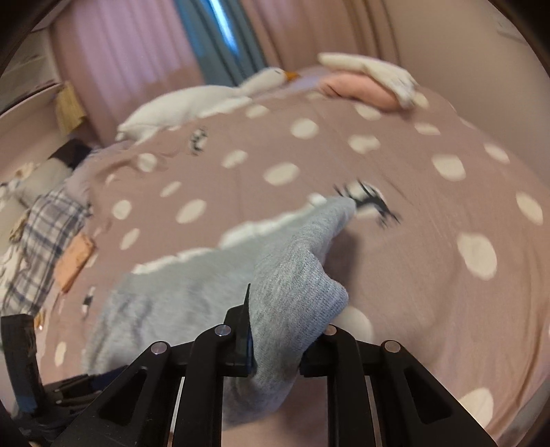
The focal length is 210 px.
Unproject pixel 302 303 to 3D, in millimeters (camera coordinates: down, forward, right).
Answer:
(27, 82, 11)

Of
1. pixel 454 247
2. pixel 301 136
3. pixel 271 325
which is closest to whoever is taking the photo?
pixel 271 325

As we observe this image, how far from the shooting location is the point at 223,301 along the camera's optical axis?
0.223 meters

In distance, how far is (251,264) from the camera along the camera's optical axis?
231 mm

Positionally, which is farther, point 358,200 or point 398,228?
point 358,200

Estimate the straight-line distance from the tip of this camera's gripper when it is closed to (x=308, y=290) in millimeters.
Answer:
50

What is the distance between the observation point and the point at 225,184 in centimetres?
44.7

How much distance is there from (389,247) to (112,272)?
0.532 metres

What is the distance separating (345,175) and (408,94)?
33.3cm

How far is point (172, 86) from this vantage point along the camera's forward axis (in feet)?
3.336

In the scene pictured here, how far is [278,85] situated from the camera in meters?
0.832

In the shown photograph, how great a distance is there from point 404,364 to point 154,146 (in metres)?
0.782

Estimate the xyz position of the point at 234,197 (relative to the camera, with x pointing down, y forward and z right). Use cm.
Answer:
(-7.4, 39.6, -7.6)

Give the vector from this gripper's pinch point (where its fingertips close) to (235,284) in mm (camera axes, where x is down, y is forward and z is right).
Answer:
(15, 96, -44)

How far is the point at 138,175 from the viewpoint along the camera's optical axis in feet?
1.906

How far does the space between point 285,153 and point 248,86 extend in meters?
0.617

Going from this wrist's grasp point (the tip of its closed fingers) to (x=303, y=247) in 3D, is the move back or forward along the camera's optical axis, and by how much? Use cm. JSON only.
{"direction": "back", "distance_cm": 3.5}

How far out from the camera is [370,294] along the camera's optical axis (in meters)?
0.195

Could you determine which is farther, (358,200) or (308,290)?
(358,200)

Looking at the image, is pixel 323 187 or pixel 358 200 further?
pixel 323 187

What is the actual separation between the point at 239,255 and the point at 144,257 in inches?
9.68

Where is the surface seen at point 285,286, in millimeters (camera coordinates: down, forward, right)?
(21, 86, 5)

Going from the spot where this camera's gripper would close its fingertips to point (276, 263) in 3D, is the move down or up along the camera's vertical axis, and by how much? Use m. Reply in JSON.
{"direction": "up", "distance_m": 0.025}

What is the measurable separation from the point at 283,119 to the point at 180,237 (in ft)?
1.351

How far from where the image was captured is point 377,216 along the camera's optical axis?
0.846 ft

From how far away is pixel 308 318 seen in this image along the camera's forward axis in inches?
3.13

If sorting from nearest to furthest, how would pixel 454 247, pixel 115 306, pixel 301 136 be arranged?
pixel 454 247, pixel 115 306, pixel 301 136
